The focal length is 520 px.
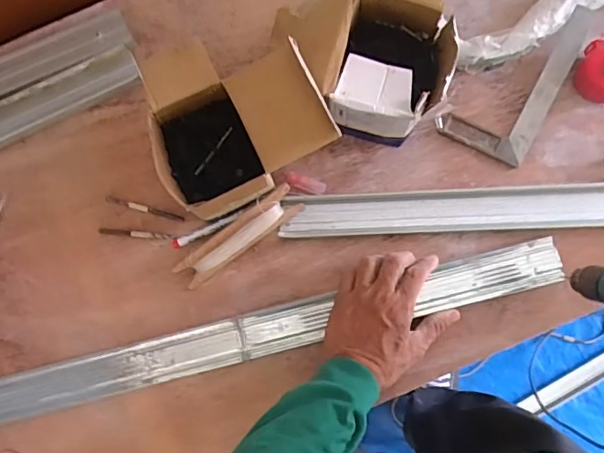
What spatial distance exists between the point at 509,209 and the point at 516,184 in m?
0.034

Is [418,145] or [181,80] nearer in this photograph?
[181,80]

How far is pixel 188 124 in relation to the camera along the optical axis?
1.963 feet

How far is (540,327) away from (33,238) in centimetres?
59.7

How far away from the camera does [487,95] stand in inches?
24.41

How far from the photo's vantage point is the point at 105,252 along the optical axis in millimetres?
618

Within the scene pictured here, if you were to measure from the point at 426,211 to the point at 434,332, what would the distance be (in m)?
0.141

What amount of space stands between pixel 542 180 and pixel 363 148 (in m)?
0.209

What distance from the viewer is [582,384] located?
1207mm

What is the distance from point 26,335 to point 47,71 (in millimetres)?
322

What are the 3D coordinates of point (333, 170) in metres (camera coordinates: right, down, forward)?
(0.038, -0.067, 0.622)

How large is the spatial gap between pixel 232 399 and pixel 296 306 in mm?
127

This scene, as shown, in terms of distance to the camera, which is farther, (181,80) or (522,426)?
(522,426)

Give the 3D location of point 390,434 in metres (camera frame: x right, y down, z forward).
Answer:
(0.208, 0.487, 1.218)

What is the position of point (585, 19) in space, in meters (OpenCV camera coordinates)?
(0.325, -0.237, 0.597)

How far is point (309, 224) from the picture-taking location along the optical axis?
61.4cm

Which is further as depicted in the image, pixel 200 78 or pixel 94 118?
pixel 94 118

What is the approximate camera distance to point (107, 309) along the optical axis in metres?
0.614

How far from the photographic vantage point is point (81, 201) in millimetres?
627

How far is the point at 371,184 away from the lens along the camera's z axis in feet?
2.031

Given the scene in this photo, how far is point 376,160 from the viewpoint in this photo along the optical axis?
619mm
